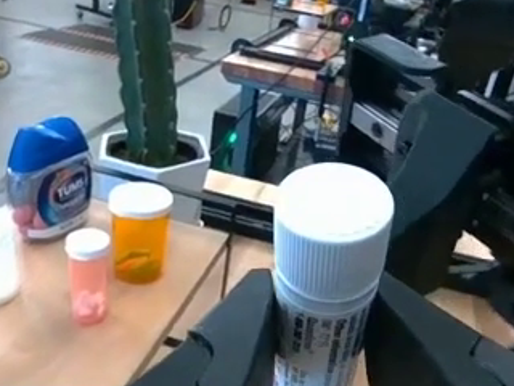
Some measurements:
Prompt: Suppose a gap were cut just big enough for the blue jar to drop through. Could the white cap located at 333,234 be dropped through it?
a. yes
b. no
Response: a

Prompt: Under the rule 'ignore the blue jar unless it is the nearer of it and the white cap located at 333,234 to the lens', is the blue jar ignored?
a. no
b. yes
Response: b

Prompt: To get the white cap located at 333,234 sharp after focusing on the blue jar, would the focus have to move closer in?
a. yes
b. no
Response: a

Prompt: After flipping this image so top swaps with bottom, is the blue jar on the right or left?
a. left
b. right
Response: a

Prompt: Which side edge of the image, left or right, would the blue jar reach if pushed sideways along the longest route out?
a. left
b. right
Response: b

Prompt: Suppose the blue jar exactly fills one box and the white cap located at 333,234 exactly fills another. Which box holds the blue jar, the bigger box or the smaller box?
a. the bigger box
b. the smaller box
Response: a

